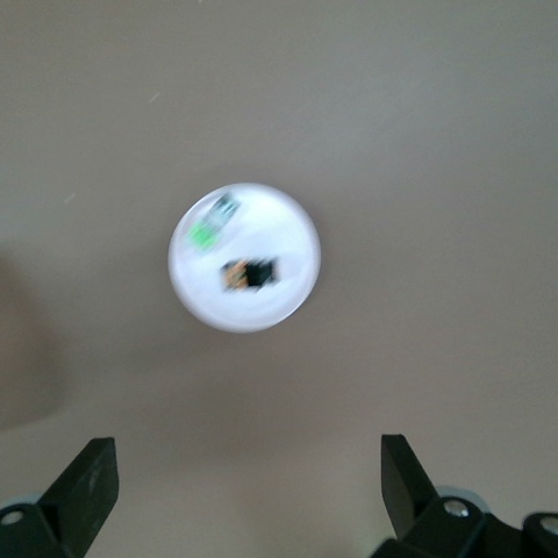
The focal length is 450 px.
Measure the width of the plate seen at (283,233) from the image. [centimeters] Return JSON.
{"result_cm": 20.2}
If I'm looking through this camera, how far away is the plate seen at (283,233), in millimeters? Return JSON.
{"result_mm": 572}
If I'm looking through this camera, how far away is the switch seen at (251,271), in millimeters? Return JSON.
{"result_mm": 582}
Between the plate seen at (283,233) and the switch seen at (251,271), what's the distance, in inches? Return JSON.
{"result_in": 2.5}
